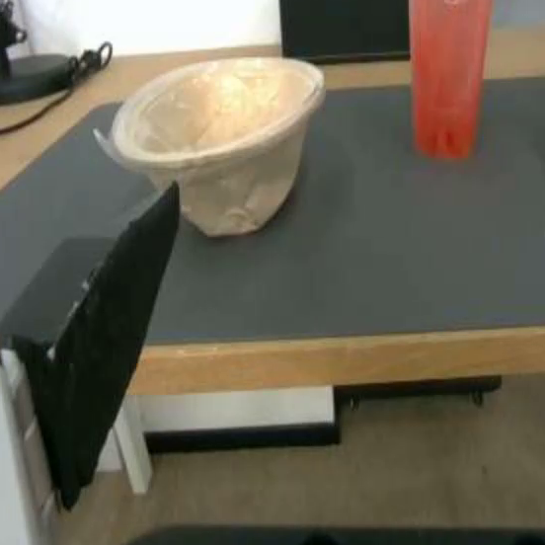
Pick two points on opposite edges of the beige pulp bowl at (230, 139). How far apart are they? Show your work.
True size ≈ 13.2 cm
Edge pixels: (123, 103), (298, 163)
Size in pixels = √((298 - 123)² + (163 - 103)²) = 185 px
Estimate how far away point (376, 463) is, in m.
1.169
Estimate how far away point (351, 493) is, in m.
1.115
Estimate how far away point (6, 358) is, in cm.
7.4
